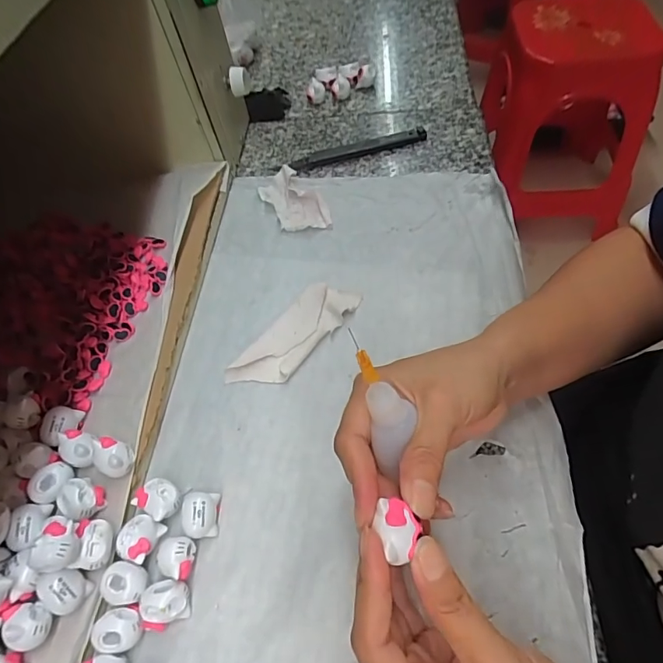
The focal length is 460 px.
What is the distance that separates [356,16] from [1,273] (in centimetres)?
60.4

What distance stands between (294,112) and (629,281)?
407 mm

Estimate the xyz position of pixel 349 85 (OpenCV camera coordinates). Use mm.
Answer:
(21, -295, 559)

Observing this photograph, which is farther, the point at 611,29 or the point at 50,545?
the point at 611,29

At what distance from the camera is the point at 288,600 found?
0.256m

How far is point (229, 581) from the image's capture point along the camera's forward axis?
266 mm

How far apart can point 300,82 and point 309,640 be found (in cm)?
59.3

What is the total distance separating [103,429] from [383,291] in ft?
0.743

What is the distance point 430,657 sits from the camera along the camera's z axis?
0.655 ft

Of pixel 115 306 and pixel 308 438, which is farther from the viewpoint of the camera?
pixel 115 306

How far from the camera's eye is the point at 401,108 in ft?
1.739

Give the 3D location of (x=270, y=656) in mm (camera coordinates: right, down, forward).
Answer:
(-32, 170, 243)

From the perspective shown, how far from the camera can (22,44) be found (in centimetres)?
38.2

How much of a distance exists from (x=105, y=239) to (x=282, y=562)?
0.314 meters

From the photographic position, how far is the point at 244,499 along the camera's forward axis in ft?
0.958

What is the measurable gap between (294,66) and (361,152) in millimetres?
238

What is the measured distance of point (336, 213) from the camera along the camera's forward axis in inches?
17.03

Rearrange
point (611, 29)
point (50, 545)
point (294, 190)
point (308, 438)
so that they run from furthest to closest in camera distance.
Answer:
point (611, 29) → point (294, 190) → point (308, 438) → point (50, 545)

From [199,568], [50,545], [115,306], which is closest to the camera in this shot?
[50,545]

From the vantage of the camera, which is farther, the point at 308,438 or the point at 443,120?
the point at 443,120

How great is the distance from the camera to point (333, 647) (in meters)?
0.242

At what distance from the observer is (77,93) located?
0.406 metres

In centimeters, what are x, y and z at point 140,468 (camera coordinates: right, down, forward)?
(-12.4, 8.8, 30.1)
